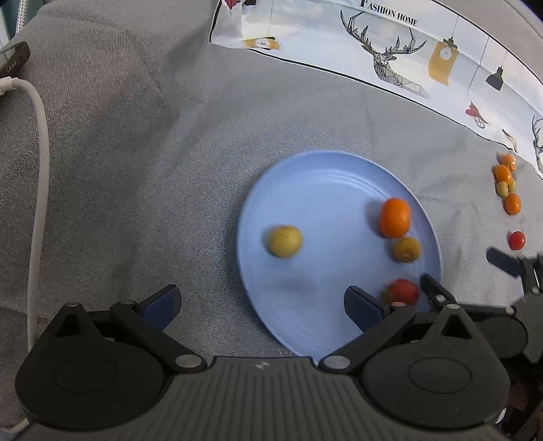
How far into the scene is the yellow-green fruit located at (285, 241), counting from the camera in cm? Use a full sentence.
The yellow-green fruit located at (285, 241) has a depth from the camera of 19.5 cm.

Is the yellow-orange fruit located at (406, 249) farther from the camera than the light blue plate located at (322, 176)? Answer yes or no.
No.

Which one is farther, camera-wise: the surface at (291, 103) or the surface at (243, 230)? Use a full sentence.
In terms of distance to the camera, between the surface at (291, 103) and the surface at (243, 230) the larger belongs to the surface at (291, 103).

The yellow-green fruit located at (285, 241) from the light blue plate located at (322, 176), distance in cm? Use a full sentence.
The real-world distance between the yellow-green fruit located at (285, 241) and the light blue plate located at (322, 176) is approximately 8.2 cm.

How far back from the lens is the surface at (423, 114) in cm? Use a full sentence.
The z-distance from the camera to the surface at (423, 114) is 33.6 cm.

